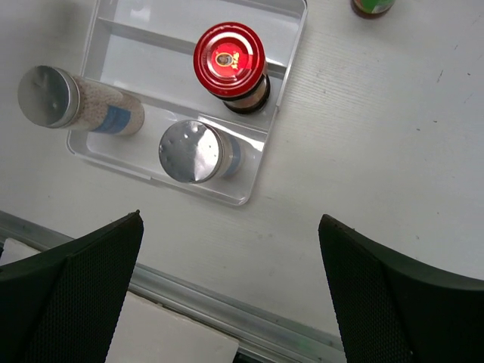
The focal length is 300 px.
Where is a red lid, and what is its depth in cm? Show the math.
Pixel: (229, 57)
Edge pixels: (229, 22), (229, 97)
Apparent span = 97 − 22 = 75 px
Actual span ≈ 6.6 cm
Depth = focal length × actual span / apparent span = 300 × 6.6 / 75 = 26.4 cm
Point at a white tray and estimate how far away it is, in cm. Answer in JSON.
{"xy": [141, 41], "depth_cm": 41.6}
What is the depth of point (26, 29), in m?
0.451
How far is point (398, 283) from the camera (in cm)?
7.3
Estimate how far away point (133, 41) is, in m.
0.418
